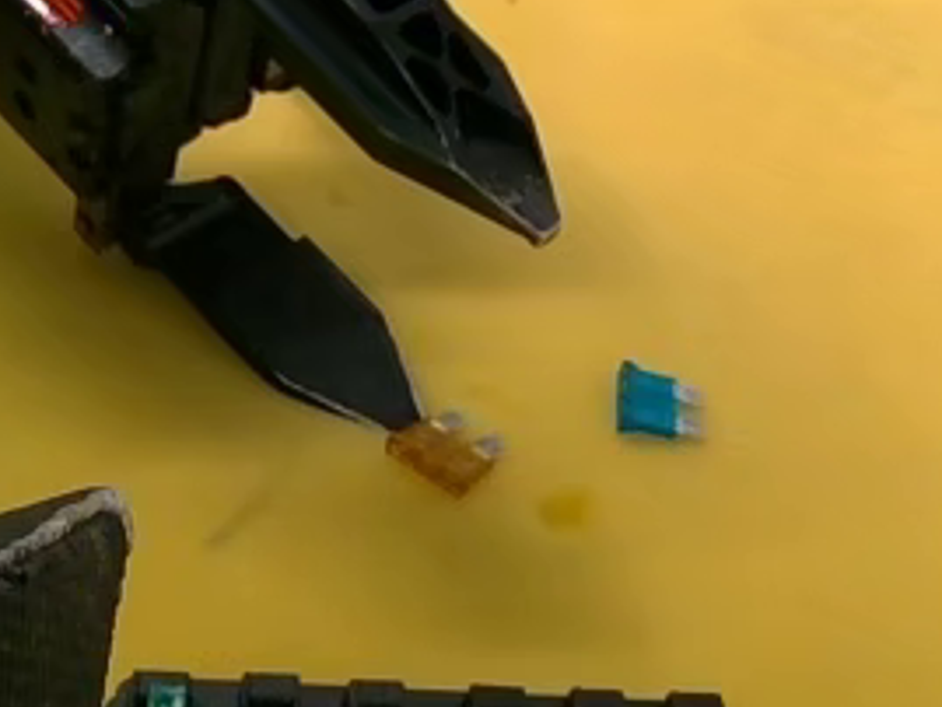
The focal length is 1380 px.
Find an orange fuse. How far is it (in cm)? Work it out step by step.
Pixel: (442, 453)
Edge pixels: (414, 428), (484, 475)
Size in pixels = √((484 − 414)² + (475 − 428)²) = 84 px
Physical size ≈ 1.7 cm
Distance from the camera = focal length × physical size / size in pixels = 1380 × 1.7 / 84 = 27.9 cm
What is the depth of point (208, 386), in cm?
27.7
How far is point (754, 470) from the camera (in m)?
0.287
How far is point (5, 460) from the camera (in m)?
0.255
